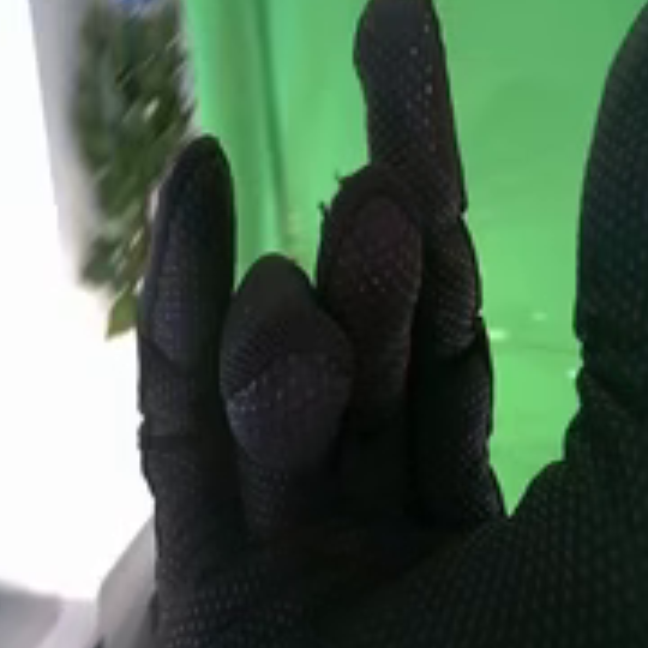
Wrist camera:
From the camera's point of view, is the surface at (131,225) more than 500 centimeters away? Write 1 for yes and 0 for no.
0
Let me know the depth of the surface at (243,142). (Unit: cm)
130
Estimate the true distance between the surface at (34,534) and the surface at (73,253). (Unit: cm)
114
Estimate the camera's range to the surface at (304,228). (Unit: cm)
131
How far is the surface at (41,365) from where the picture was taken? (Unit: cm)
271
